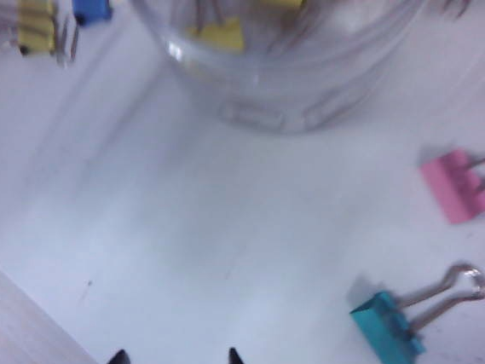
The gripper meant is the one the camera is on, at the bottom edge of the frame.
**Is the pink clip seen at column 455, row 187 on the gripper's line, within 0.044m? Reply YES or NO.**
NO

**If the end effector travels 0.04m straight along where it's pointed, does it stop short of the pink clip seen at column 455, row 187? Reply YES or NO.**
YES

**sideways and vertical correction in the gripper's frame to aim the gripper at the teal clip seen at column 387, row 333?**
Go 0.068m right and 0.029m down.

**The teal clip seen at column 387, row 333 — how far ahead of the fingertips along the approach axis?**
About 0.032m.

